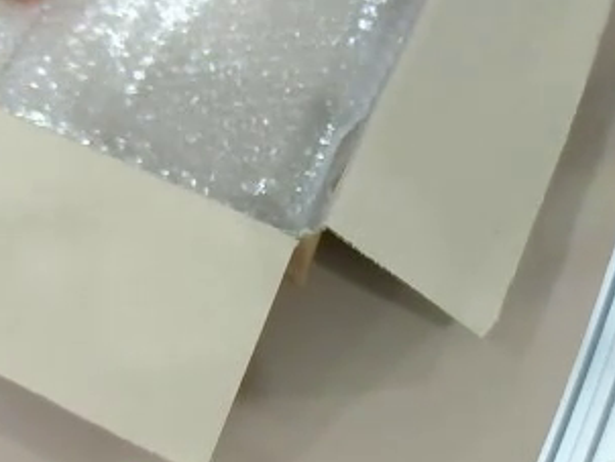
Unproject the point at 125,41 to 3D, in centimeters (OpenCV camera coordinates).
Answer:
(-11.1, -11.6, 43.3)

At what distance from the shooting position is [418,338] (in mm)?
398

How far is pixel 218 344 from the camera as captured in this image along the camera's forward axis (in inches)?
12.80

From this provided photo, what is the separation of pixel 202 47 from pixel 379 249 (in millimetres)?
190

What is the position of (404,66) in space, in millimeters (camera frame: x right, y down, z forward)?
(42, -74, 321)

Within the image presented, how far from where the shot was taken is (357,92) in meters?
0.406

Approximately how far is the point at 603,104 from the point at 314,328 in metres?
0.230

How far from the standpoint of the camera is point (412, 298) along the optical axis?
1.325 ft

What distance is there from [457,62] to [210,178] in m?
0.152

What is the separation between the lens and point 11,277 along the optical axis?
0.338 m

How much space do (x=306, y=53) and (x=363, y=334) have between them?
0.551 feet

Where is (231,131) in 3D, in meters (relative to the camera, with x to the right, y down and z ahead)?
(-0.044, -0.057, 0.418)

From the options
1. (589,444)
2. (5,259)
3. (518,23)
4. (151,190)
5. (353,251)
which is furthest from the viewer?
(589,444)

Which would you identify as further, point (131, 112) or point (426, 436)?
point (131, 112)

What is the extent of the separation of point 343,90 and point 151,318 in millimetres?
177

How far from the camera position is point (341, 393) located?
1.280 ft

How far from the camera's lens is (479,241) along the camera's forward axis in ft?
1.158

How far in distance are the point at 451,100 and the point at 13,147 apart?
203 millimetres

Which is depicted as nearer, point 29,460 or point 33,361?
point 33,361

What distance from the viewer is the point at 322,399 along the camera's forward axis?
1.277 feet

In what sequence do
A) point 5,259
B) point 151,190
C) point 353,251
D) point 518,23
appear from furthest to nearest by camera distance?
1. point 353,251
2. point 518,23
3. point 5,259
4. point 151,190

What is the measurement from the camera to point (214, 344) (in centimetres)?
32.5

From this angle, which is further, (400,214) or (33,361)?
(33,361)
